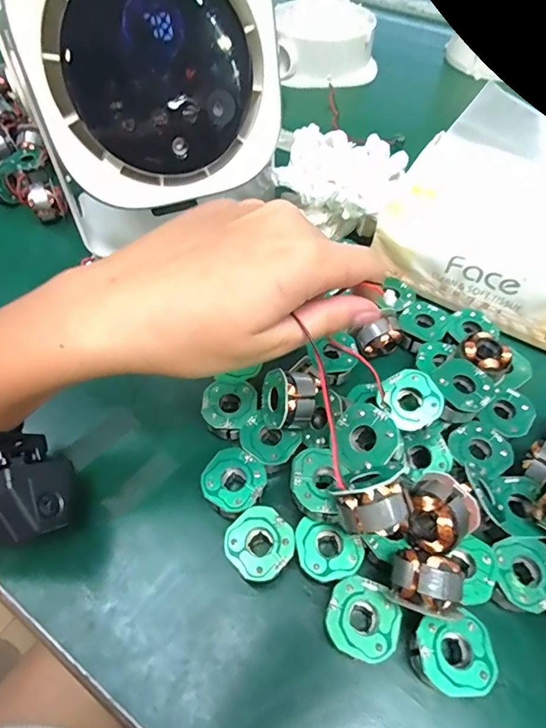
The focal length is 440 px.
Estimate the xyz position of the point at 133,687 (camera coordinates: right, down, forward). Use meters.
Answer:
(-0.060, 0.139, 0.194)

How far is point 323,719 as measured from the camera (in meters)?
0.193

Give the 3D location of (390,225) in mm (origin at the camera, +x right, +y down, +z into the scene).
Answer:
(80, -94, 298)

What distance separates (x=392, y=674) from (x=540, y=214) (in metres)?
0.255

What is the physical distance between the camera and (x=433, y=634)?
188mm

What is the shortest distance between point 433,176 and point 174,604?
0.945 feet

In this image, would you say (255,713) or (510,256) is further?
(510,256)

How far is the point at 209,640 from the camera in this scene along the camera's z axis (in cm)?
20.4

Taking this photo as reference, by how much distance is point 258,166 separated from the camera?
11.87 inches

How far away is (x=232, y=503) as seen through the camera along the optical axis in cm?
21.9

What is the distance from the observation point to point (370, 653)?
0.183m

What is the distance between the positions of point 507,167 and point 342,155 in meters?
0.132

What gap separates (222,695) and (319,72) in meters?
0.602

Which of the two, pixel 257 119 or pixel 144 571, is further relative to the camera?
pixel 257 119

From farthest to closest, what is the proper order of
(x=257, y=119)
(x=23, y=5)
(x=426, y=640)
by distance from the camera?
(x=257, y=119) > (x=23, y=5) > (x=426, y=640)

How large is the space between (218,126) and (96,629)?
0.281 metres

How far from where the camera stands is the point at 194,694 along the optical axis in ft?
0.631

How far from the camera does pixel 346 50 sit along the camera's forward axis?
522 mm

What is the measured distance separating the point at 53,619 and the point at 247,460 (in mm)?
114

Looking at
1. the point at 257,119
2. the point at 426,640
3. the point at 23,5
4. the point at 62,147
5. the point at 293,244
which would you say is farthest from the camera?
the point at 257,119

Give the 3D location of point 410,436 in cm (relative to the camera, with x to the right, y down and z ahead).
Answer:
(7.4, 3.9, 23.8)

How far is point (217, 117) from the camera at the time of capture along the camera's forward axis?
0.877 feet

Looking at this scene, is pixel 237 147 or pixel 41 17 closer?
pixel 41 17
